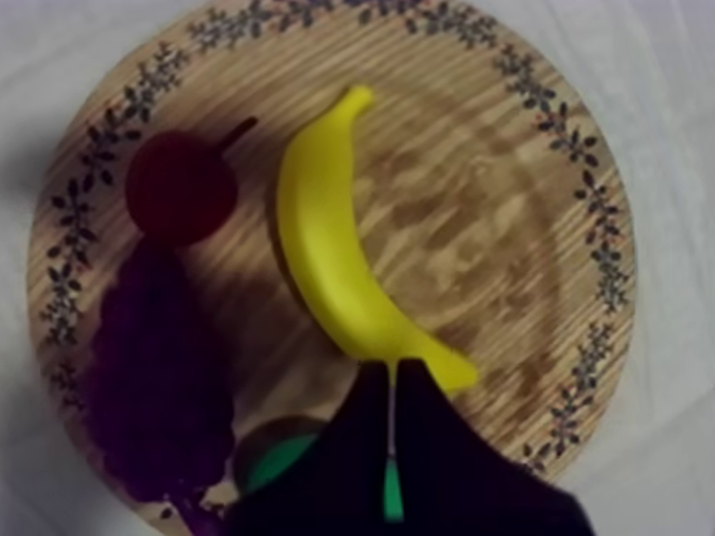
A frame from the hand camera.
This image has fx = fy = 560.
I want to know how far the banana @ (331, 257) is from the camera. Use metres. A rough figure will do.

0.24 m or so.

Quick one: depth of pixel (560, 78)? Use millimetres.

Around 272 mm.

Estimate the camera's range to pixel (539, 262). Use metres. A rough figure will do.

Pixel (539, 262) sits about 0.28 m away.

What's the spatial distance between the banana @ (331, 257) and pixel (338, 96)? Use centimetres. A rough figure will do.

I get 8 cm.

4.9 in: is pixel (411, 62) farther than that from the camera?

yep

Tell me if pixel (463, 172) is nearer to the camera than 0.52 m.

yep

